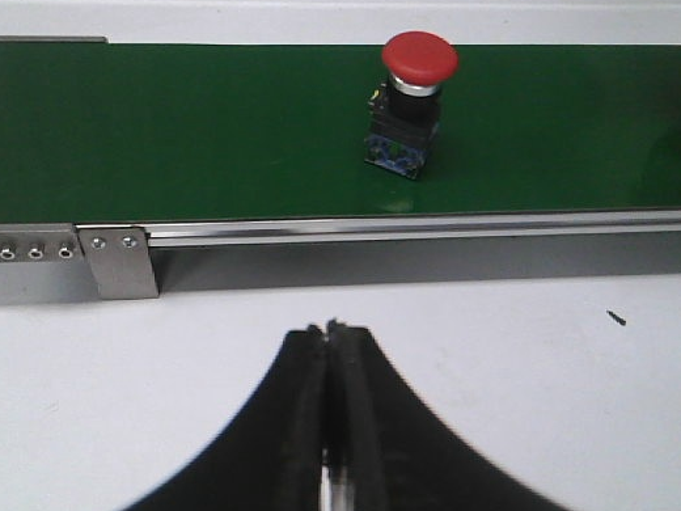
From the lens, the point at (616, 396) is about 39 cm away.
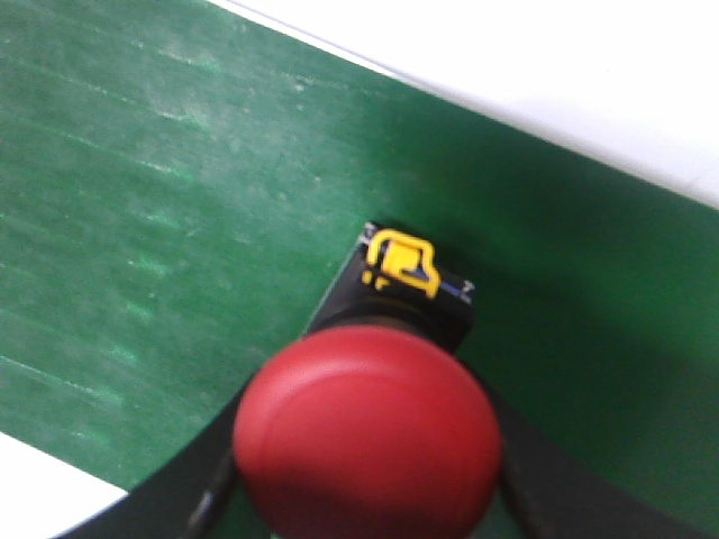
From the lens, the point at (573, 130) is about 14 cm away.
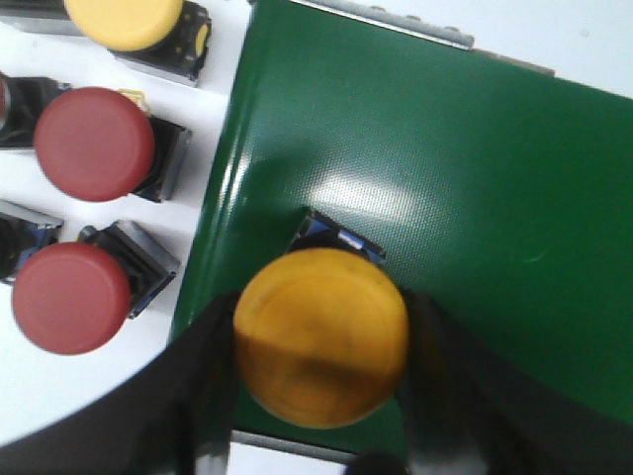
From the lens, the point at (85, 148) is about 16 cm away.
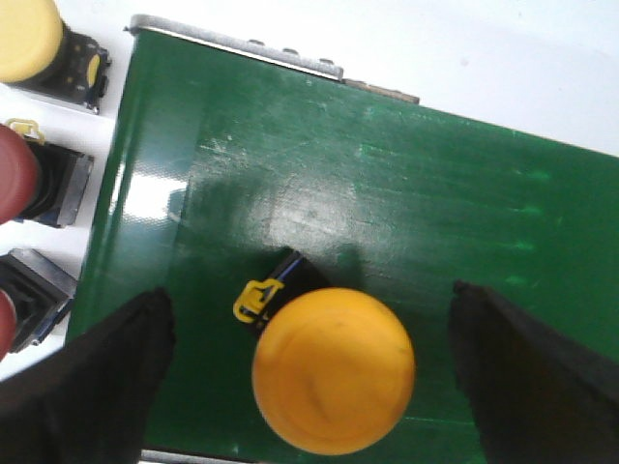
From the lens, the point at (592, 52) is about 29 cm away.
